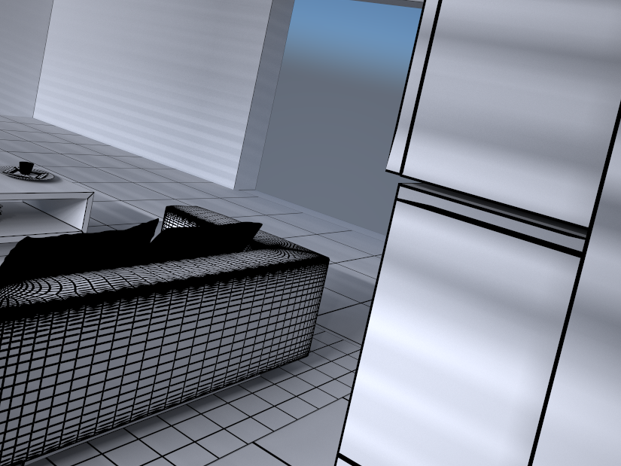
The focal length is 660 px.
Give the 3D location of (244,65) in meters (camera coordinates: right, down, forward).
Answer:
(-0.72, -1.80, 7.00)

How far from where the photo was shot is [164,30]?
7.67m

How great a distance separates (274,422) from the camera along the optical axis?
105 inches

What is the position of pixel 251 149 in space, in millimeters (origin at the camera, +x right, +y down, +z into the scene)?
(-651, -912, 7202)

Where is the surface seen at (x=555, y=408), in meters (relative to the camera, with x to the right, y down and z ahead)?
(0.22, 0.15, 0.61)

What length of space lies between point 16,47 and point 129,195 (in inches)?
169

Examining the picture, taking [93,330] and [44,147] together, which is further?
[44,147]

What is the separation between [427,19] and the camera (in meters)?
0.86

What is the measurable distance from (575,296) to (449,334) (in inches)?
11.3

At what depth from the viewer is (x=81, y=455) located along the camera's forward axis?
2.21 metres

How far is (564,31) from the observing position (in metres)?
0.75

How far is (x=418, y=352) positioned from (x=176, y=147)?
706 cm

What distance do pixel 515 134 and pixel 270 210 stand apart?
5.78 metres

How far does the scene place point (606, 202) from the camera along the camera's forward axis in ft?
1.87

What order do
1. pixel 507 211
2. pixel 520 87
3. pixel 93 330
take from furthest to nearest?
pixel 93 330
pixel 507 211
pixel 520 87

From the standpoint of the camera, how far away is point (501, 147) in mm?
805

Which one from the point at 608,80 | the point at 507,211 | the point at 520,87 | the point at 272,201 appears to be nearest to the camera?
the point at 608,80

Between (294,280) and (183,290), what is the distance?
2.16 feet

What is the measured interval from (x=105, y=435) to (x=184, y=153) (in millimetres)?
5523

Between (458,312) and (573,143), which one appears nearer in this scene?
(573,143)

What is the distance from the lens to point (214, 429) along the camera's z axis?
2522 mm

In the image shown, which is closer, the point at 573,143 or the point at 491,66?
the point at 573,143

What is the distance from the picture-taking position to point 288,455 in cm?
247
